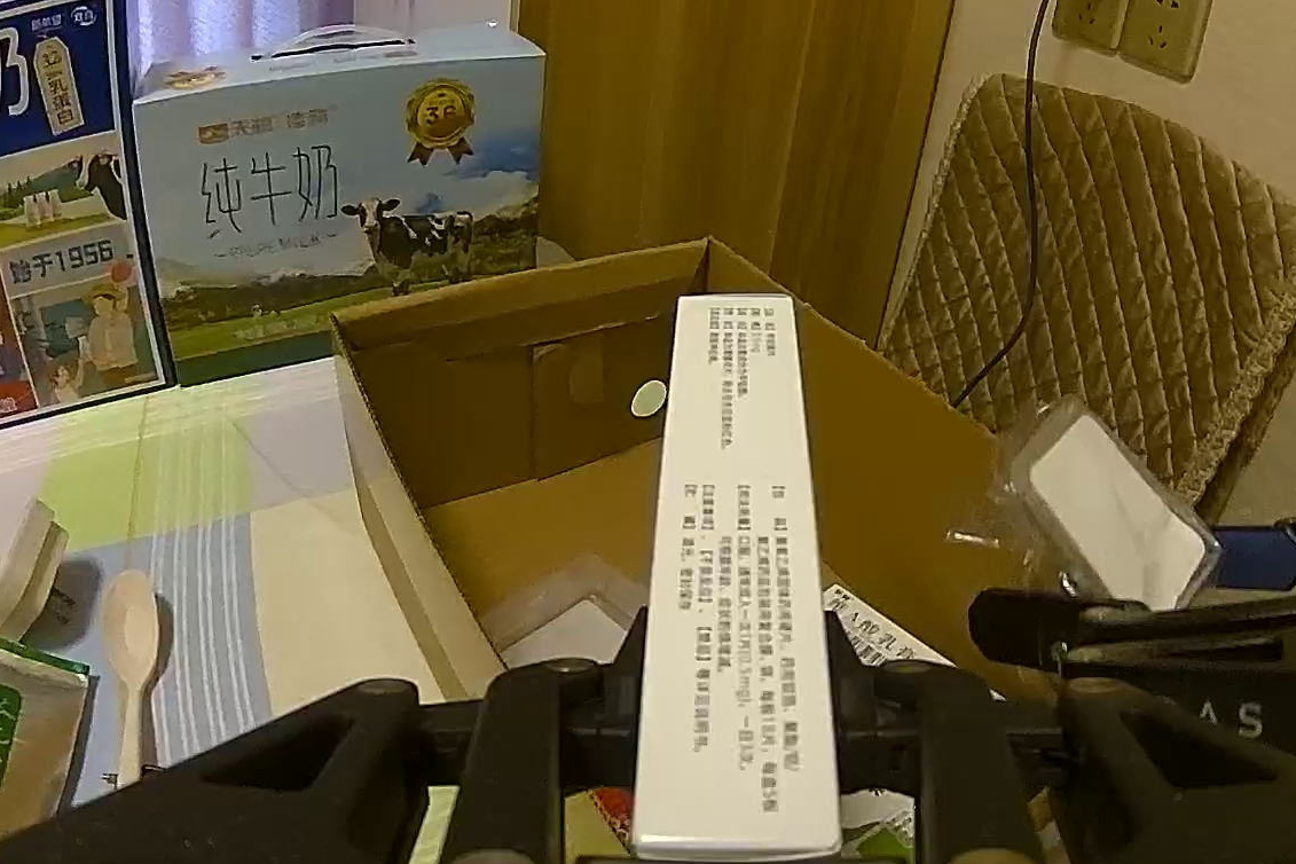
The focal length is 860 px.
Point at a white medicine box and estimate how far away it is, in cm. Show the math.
Location: (739, 559)
Endpoints: (650, 576), (821, 576)
Apparent size = 821 - 650 = 171 px
True size ~ 2.3 cm
Depth = focal length * true size / apparent size = 860 * 2.3 / 171 = 11.6 cm
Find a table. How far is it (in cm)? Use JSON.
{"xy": [212, 491], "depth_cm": 42.6}
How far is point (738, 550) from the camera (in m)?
0.12
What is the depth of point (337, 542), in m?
0.41
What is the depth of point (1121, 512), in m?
0.21
